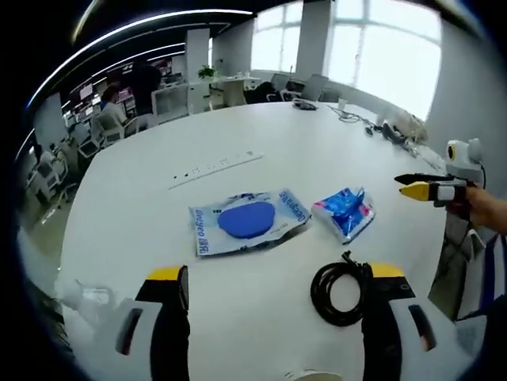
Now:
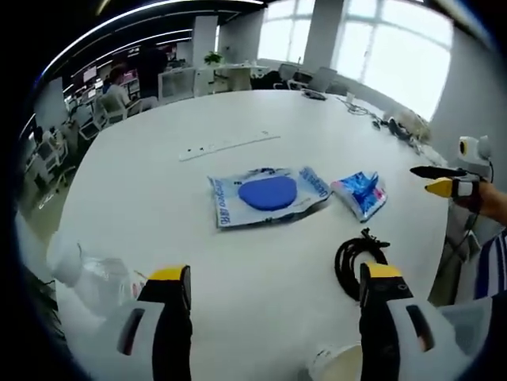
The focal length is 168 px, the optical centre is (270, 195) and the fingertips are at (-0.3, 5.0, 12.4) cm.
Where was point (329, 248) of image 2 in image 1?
[307, 274]
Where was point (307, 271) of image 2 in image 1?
[282, 298]
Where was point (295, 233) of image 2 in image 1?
[272, 261]
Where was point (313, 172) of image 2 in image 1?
[292, 195]
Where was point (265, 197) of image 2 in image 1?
[243, 225]
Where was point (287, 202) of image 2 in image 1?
[264, 229]
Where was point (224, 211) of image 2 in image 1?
[203, 241]
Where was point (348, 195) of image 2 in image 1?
[328, 217]
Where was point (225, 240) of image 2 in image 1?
[204, 269]
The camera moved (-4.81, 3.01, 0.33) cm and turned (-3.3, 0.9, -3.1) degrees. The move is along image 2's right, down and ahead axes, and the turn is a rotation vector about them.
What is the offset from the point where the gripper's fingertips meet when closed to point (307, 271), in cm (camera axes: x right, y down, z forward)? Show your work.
Same point in image 1: (282, 298)
Lens distortion: too large to triangulate
Depth: about 22.2 cm
Right of the camera: about 5.4 cm
Down from the camera: about 10.9 cm
From the fingertips = (right, down, depth) - fingertips = (5.4, 10.9, 22.2) - (-0.3, 5.0, 12.4) = (5.7, 5.9, 9.8) cm
Between the fingers? no
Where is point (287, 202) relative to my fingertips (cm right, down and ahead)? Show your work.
Same point in image 1: (264, 229)
Lens distortion: small
Without the rotation = (264, 229) rotated by (3.3, -0.9, 3.1) degrees = (260, 219)
Parallax in x = 260 - 287 = -27 px
Pixels from centre = 260 - 270 = -10 px
Depth = (focal length * move right - pixels from centre * move ahead) / parallax = (168 * (-4.81) - (-10) * 0.33) / (-27) = (-808.08 - (-3.3)) / (-27) = -804.78 / (-27) = 29.8 cm
Right of the camera = (x - centre x) * depth / focal length = (287 - 270) * 29.8 / 168 = 3.0 cm
Down from the camera = (y - centre y) * depth / focal length = (202 - 195) * 29.8 / 168 = 1.2 cm
From the fingertips = (right, down, depth) - fingertips = (3.0, 1.2, 29.8) - (-0.3, 5.0, 12.4) = (3.3, -3.8, 17.4) cm
Between the fingers? no
